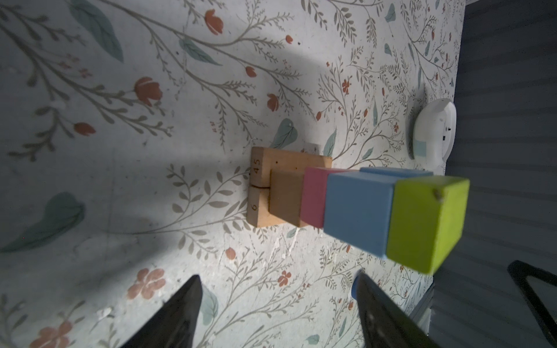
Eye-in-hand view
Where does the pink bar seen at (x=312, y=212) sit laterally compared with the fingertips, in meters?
right 0.019 m
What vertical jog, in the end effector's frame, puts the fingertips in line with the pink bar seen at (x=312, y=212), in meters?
up 0.025 m
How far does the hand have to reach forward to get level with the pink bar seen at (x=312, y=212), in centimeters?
2.2 cm
